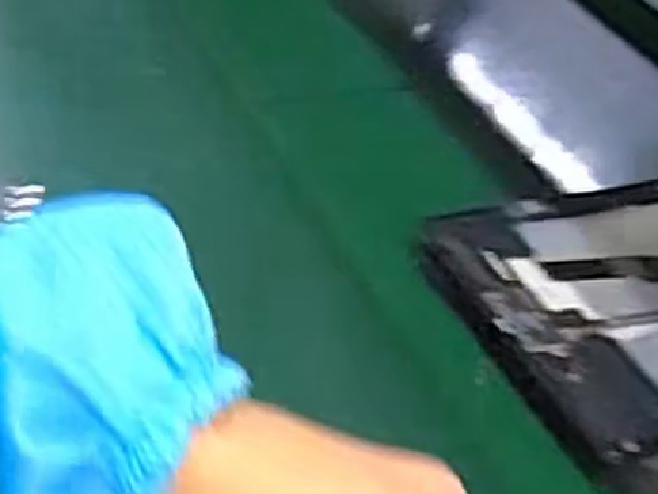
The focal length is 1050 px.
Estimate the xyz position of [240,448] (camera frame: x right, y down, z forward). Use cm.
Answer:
(-2.5, 5.6, 29.4)

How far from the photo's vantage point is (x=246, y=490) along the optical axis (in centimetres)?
28.7

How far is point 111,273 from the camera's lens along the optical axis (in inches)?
11.89

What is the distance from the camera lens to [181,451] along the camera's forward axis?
11.36 inches

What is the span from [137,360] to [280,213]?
0.29 meters

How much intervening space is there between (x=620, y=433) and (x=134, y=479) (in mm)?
234

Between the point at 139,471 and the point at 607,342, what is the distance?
0.854ft

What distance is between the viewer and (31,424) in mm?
277

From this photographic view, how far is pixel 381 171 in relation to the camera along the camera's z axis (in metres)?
0.60

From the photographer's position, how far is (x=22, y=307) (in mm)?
281

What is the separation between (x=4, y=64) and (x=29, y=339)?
0.42 m

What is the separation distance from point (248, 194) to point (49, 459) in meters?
0.32

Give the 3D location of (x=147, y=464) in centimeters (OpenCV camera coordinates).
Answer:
(-5.0, 6.0, 28.5)

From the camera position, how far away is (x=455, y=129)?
65.3 centimetres

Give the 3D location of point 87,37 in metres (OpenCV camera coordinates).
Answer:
(-0.148, -0.130, 0.636)

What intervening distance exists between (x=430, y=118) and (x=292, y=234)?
12.9 cm

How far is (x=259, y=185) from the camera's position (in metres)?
0.58

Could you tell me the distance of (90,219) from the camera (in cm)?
30.9
